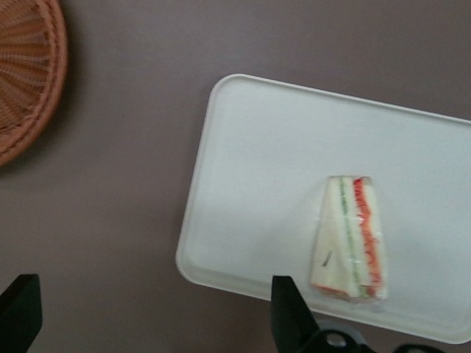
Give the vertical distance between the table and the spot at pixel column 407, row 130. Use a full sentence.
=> Relative to the table, the height of the spot at pixel column 407, row 130 is 0.0 centimeters.
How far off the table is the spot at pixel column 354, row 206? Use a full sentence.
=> Relative to the table, the height of the spot at pixel column 354, row 206 is 3.5 centimeters.
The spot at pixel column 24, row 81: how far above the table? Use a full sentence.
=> Relative to the table, the height of the spot at pixel column 24, row 81 is 1.5 centimeters.
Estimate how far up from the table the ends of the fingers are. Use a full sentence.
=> The fingertips are 33.0 centimeters off the table.
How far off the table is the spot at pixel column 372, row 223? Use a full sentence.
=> Relative to the table, the height of the spot at pixel column 372, row 223 is 5.1 centimeters.
